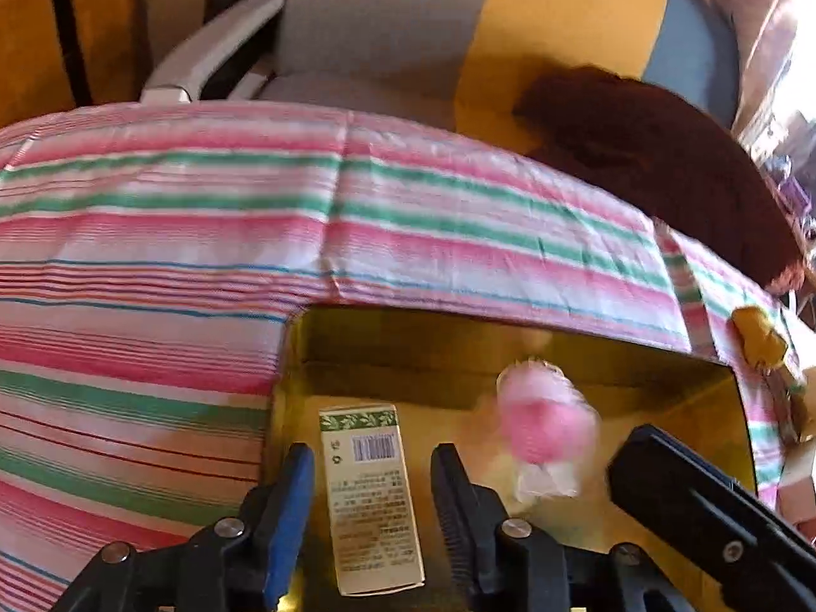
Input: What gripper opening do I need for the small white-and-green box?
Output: 3.0 cm
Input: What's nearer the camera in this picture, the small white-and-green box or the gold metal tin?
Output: The small white-and-green box
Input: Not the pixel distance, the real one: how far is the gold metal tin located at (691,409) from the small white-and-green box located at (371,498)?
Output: 23.6 cm
